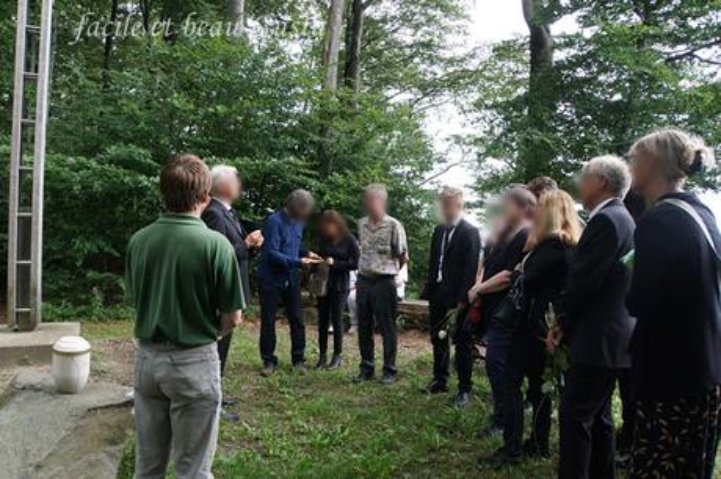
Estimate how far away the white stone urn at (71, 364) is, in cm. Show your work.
Edge pixels: (71, 335), (71, 394)
Actual size ~ 40.3 cm
Size in the image = 394 - 335 = 59 px
Focal length ~ 620 px
Depth = focal length * actual size / size in the image = 620 * 40.3 / 59 = 423.5 cm
